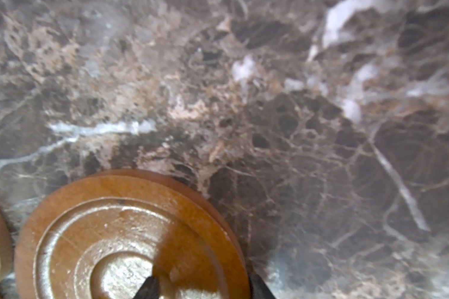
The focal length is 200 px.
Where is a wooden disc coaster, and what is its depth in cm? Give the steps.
Location: (123, 227)
Opposite edges: (15, 260), (242, 260)
Size in the image = 242 - 15 = 227 px
Real size ≈ 10.2 cm
Depth = focal length × real size / size in the image = 200 × 10.2 / 227 = 9.0 cm
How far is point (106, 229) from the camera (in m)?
0.085
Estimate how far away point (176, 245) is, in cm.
8.4
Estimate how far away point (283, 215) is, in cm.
8.8
